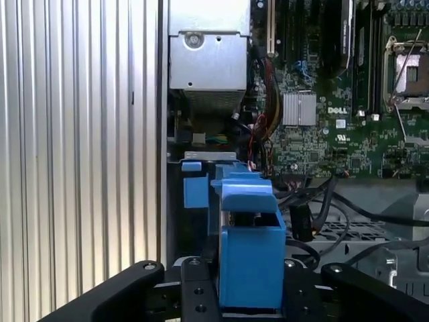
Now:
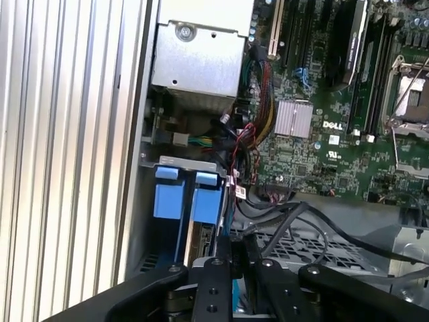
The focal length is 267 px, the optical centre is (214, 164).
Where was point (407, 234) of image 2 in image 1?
[424, 200]
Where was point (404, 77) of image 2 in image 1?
[399, 55]
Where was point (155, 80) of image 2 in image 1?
[172, 85]
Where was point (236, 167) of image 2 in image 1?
[252, 159]
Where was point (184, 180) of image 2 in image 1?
[208, 172]
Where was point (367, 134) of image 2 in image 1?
[372, 113]
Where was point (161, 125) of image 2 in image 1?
[180, 127]
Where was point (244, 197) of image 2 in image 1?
hidden
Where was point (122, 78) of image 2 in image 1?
[135, 93]
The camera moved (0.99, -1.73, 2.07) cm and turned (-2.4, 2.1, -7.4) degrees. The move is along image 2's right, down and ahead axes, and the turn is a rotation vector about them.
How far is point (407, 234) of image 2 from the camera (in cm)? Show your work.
Same point in image 1: (424, 200)
Lens distortion: small
Without the rotation = (424, 200) rotated by (2.4, -2.1, 7.4) degrees = (402, 213)
Parallax in y = 213 - 234 = -21 px
Pixels from centre = 213 - 164 = 49 px
Depth = (focal length * move down - pixels from centre * move ahead) / parallax = (267 * (-1.73) - 49 * 2.07) / (-21) = (-461.91 - 101.43) / (-21) = -563.34 / (-21) = 26.8 cm
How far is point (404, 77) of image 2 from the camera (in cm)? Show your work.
Same point in image 1: (399, 55)
Lens distortion: small
Without the rotation = (399, 55) rotated by (2.4, -2.1, 7.4) degrees = (401, 69)
Parallax in y = 69 - 77 = -8 px, too small to triangulate
Estimated depth ≈ 34.2 cm
